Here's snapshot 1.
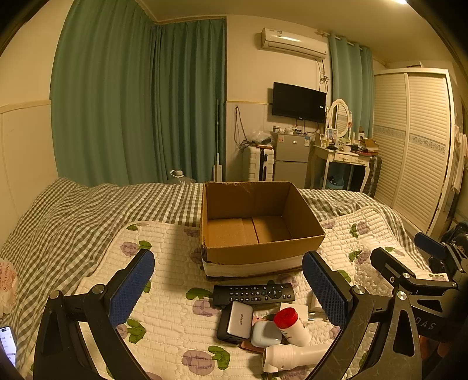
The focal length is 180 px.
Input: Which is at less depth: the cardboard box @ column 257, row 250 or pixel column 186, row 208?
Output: The cardboard box @ column 257, row 250
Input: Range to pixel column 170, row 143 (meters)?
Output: Approx. 2.20 metres
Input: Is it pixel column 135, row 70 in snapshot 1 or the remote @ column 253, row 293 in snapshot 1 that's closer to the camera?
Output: The remote @ column 253, row 293 in snapshot 1
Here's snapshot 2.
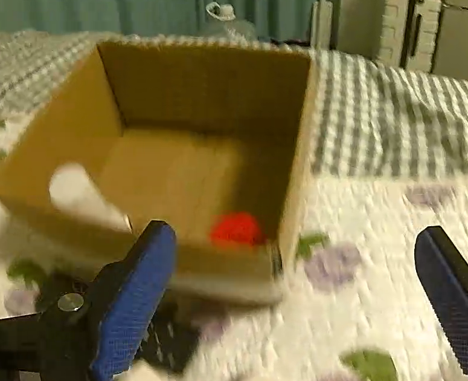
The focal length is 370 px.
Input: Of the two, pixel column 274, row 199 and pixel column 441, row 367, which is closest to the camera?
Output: Pixel column 441, row 367
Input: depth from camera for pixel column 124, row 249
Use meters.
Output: Approx. 0.23 metres
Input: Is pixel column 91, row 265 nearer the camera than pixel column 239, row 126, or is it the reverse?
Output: Pixel column 91, row 265
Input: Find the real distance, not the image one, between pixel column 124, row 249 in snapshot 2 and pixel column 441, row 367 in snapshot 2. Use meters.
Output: Approx. 0.23 metres
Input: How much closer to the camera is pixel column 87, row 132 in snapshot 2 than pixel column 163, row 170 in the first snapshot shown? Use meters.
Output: 1.95 metres
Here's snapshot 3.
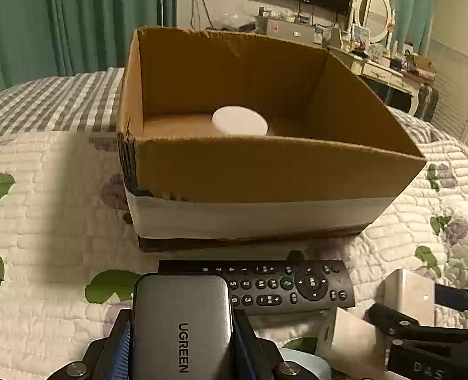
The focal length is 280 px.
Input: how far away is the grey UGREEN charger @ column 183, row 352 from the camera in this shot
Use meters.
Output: Approx. 0.09 metres
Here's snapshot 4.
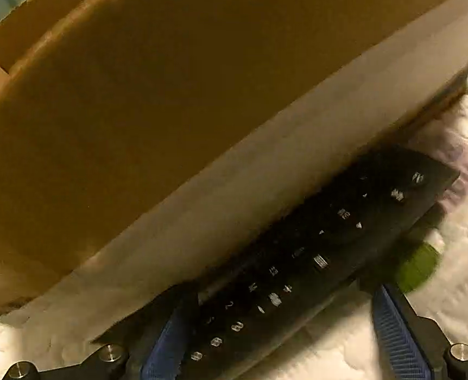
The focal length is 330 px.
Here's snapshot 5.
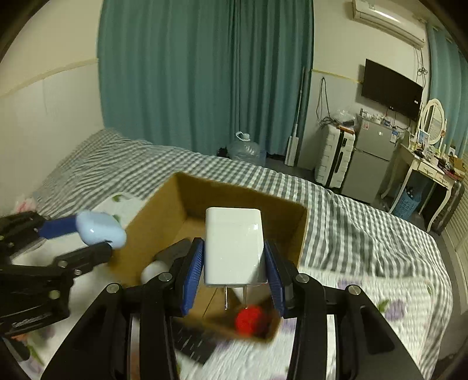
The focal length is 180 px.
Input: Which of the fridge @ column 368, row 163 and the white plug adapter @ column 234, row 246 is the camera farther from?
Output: The fridge
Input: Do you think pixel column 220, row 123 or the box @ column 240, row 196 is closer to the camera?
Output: The box @ column 240, row 196
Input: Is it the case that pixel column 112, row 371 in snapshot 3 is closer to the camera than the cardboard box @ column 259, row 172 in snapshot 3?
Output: Yes
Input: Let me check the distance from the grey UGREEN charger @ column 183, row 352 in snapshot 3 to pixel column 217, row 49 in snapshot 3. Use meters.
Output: Approx. 0.28 metres
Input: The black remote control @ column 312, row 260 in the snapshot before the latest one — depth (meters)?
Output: Approx. 0.11 metres
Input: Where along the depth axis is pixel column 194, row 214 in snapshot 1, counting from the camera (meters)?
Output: Approx. 0.48 metres
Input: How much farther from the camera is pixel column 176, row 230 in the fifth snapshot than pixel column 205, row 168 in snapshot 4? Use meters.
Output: 0.25 metres
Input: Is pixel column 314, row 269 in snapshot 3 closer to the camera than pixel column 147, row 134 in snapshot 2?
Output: Yes
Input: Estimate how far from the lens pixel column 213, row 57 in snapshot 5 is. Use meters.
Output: Approx. 1.43 metres
